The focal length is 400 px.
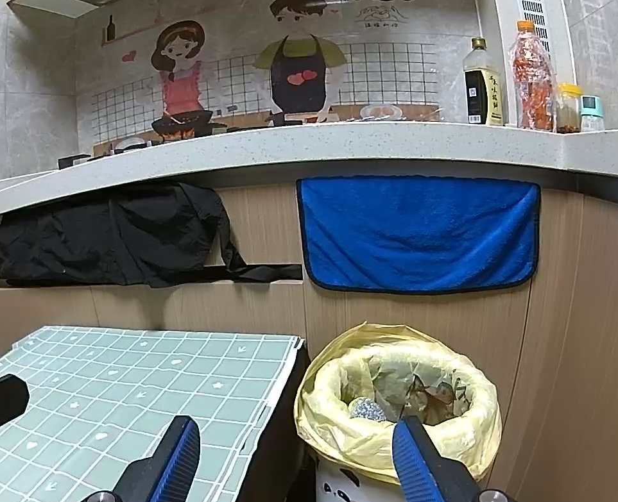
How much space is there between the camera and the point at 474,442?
14.34 inches

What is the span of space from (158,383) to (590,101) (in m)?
0.93

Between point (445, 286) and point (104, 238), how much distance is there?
590mm

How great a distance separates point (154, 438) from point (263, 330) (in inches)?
11.49

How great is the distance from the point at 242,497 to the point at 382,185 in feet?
1.45

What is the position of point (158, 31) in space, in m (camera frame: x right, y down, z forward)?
(-0.494, -0.776, 1.134)

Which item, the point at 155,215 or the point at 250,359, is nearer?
the point at 250,359

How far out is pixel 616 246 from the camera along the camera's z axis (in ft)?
1.21

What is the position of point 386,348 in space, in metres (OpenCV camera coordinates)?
(0.118, 0.145, 0.575)

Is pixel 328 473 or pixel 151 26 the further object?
pixel 151 26

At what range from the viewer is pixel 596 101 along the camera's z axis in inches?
23.25

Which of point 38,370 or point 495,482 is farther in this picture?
point 495,482

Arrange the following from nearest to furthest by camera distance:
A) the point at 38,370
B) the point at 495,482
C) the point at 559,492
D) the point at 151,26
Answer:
the point at 559,492, the point at 38,370, the point at 495,482, the point at 151,26

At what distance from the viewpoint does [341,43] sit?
1.05 m

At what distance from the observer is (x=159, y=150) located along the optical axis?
592 mm

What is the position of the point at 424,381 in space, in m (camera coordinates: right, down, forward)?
(0.176, 0.191, 0.552)

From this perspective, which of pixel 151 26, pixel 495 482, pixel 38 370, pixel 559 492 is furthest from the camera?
pixel 151 26

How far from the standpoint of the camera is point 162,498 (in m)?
0.07

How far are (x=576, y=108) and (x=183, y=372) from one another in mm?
893

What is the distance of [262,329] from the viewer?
65.5cm

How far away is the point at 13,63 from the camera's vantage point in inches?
35.97

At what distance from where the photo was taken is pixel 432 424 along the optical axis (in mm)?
545

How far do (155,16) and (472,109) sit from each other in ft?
3.46
